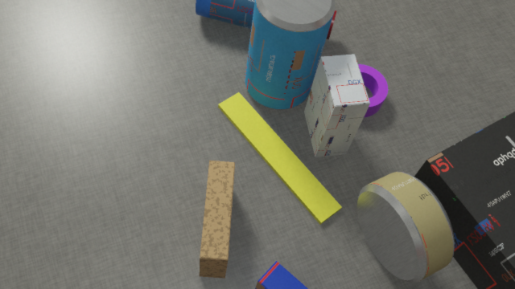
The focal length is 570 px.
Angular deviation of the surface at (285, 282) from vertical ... 90 deg
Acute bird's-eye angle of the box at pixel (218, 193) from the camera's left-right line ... 87 deg
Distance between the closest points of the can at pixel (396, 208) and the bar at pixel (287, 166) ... 0.02 metres
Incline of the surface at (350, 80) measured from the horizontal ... 0 deg
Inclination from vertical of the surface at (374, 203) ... 0 deg
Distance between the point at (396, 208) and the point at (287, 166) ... 0.12 metres
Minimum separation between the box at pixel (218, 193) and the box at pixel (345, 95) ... 0.08 metres
